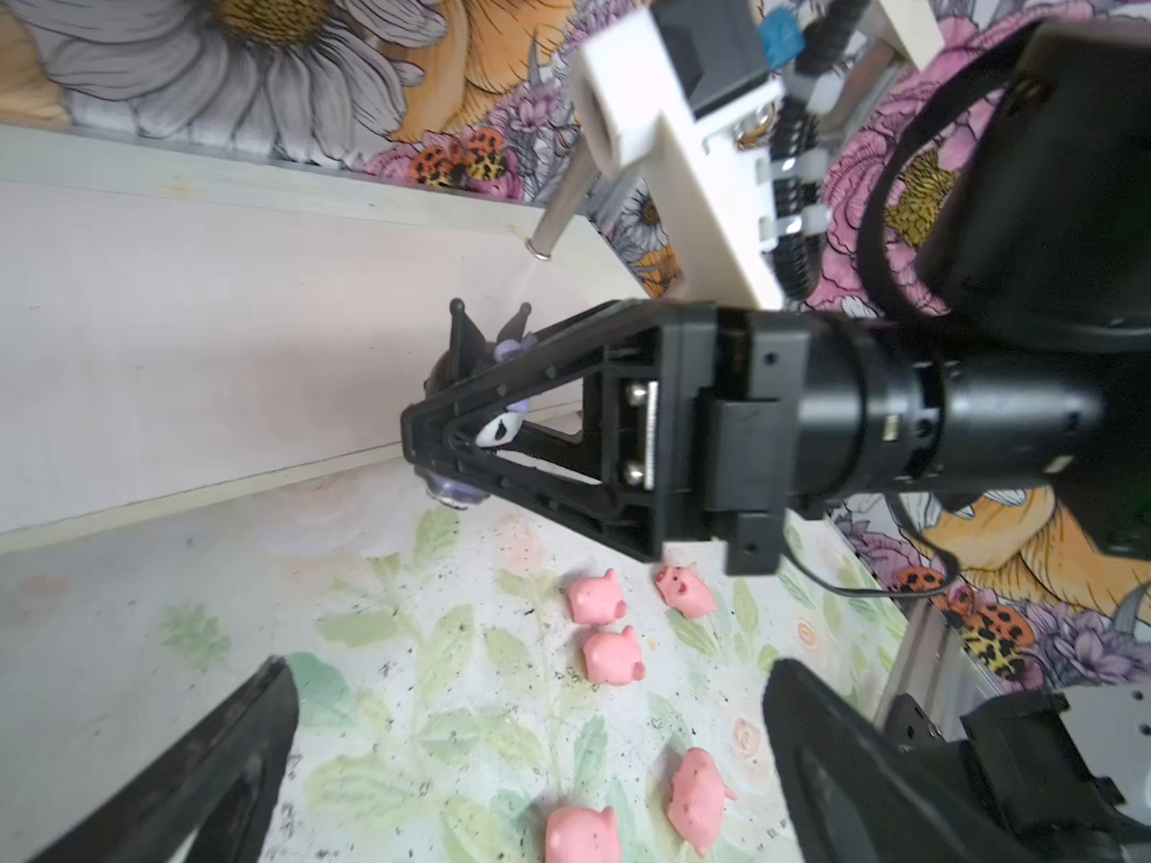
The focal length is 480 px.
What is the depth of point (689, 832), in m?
0.290
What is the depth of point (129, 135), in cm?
43.7
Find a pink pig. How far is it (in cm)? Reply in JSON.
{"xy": [583, 831], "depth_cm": 25.3}
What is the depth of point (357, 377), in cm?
30.0
